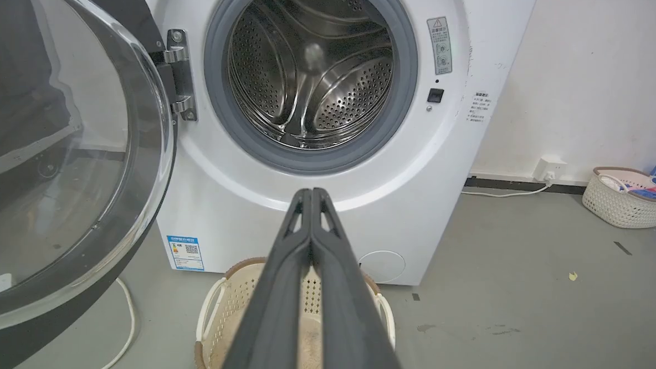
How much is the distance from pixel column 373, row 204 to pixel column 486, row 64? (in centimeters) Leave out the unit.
29.4
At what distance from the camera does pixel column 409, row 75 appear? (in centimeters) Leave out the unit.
42.1
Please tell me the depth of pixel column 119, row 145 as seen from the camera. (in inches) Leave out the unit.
12.1
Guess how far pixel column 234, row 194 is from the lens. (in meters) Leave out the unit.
0.517
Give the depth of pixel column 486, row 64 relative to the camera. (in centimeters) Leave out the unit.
40.0
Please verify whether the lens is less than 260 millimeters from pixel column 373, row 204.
No
